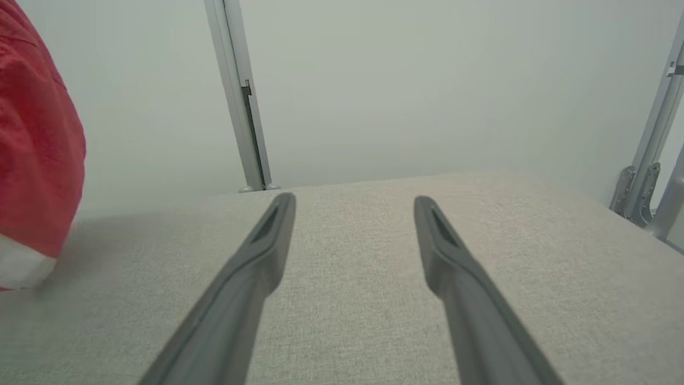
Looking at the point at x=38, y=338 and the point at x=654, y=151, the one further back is the point at x=654, y=151.
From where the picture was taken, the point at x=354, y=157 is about 75cm away.
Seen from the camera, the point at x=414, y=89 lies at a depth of 67cm.
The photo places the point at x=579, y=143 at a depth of 72cm.
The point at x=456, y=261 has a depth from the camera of 8cm.
